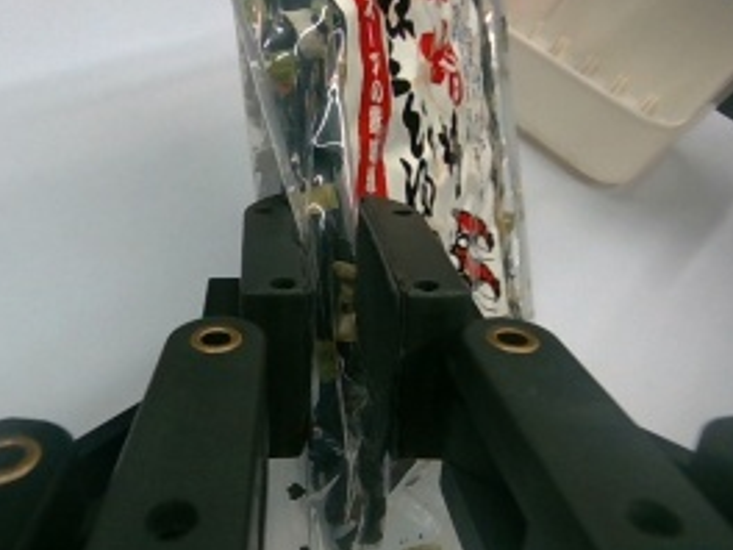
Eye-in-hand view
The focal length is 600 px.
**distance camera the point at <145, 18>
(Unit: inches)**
13.2

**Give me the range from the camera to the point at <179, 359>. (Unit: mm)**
70

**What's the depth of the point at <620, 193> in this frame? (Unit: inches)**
15.1

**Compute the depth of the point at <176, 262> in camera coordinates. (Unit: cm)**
22.8

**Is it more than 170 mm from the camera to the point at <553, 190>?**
yes

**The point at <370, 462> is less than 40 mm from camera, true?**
no

